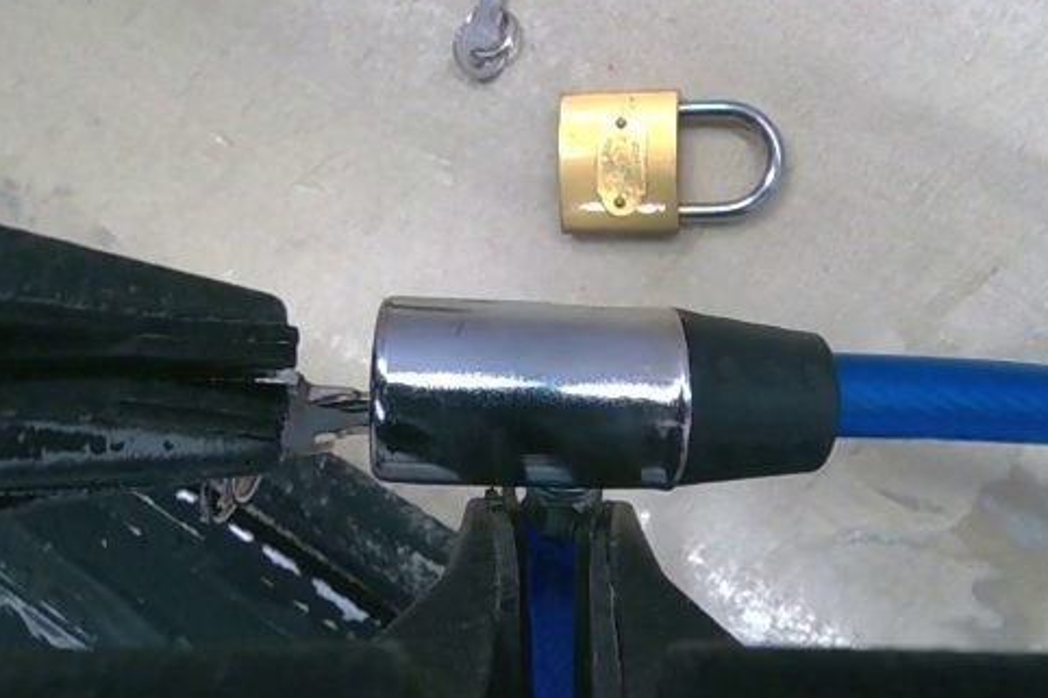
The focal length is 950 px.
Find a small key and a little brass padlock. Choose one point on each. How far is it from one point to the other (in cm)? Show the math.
Small key: pixel (488, 40), depth ≈ 25.3 cm
Little brass padlock: pixel (620, 127), depth ≈ 24.1 cm
Offset across the image ≈ 4.4 cm
Depth offset = 25.3 - 24.1 = 1.2 cm
Total distance = √(offset across the image² + depth offset²) = √(4.4² + 1.2²) = 4.6 cm
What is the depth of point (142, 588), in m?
0.291
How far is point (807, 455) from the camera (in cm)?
12.2
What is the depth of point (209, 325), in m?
0.106
